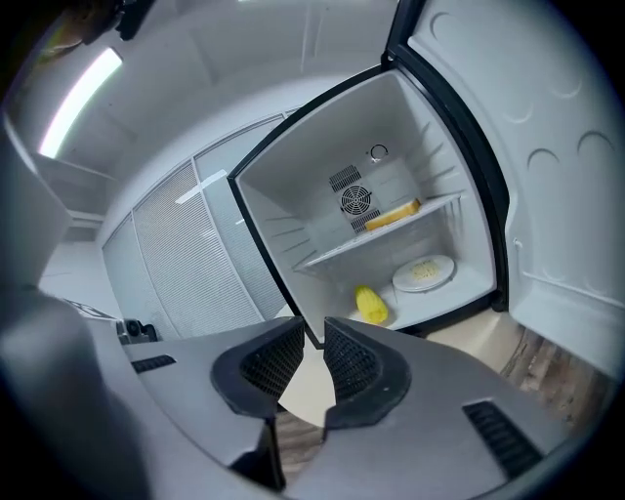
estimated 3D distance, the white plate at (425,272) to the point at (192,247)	174.1cm.
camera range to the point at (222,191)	126.2cm.
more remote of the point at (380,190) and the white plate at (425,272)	The point at (380,190).
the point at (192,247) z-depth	123.2cm.
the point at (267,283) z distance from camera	130.6cm.
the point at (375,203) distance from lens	37.8cm.
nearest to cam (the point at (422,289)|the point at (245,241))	The point at (422,289).
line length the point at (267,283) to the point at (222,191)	99.5cm.
